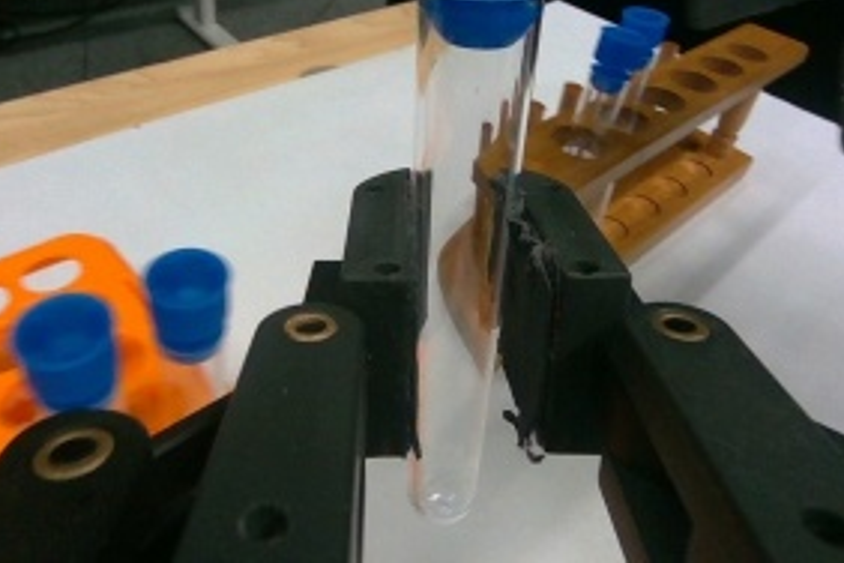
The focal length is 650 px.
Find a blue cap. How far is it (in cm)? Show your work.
Location: (187, 280)
Edges: (185, 250), (185, 360)
Span in pixels = 360 - 250 = 110 px
Real span: about 2.2 cm
Depth = focal length * real span / span in pixels = 650 * 2.2 / 110 = 13.0 cm
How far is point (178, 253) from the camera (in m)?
0.127
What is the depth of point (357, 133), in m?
0.385
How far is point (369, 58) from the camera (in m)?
0.507
